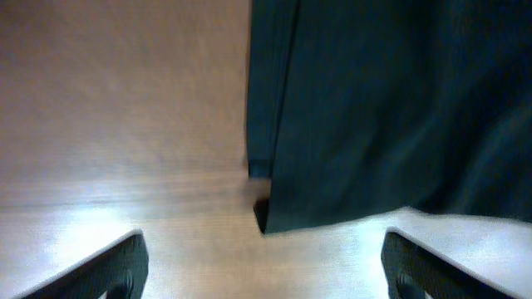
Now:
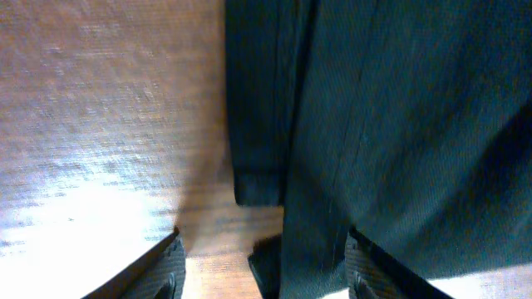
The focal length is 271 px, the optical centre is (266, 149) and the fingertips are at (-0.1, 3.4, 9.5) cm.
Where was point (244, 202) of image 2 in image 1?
[253, 175]
